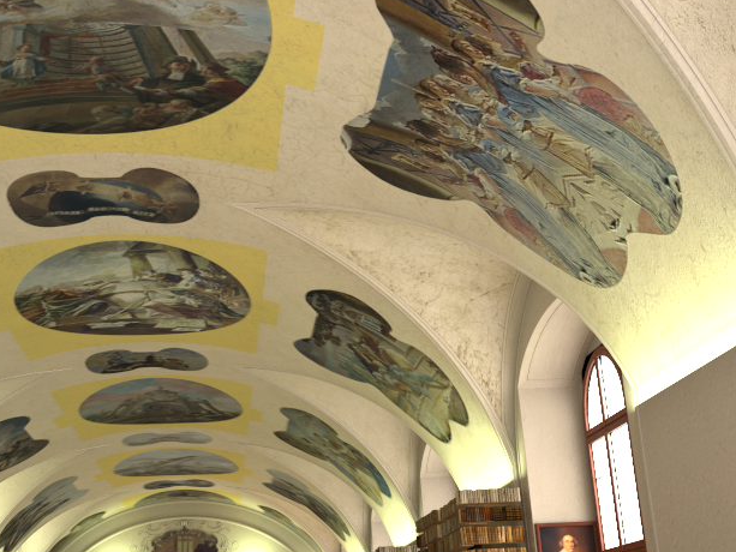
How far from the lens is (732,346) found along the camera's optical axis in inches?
350

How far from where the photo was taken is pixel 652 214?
9.28m

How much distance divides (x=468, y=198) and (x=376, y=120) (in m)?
1.33

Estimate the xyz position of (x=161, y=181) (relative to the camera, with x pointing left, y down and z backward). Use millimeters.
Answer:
(2571, -1175, -13169)

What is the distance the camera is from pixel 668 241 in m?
9.31

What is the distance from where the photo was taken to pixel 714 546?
9.21 meters

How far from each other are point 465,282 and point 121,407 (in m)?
12.3

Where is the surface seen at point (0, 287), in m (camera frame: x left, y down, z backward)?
(5.55, 0.16, -15.70)

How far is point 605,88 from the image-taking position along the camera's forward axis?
8.62 m

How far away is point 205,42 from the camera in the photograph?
1019 cm

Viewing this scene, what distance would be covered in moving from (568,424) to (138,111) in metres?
7.56

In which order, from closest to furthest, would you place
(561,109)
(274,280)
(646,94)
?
(646,94), (561,109), (274,280)

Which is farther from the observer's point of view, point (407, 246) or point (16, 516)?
point (16, 516)

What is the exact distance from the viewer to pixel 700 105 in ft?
26.2

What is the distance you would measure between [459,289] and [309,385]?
739 centimetres

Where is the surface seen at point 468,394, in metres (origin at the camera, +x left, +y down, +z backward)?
(-1.46, 1.72, -15.60)

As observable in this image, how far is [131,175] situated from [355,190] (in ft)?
9.33

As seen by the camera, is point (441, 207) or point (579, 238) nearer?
point (579, 238)

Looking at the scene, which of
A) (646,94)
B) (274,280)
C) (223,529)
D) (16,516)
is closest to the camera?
(646,94)

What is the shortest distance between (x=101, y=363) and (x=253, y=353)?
3.22m

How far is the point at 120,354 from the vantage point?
20324 millimetres

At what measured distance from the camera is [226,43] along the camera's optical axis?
1018cm

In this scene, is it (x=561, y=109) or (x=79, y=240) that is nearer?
(x=561, y=109)
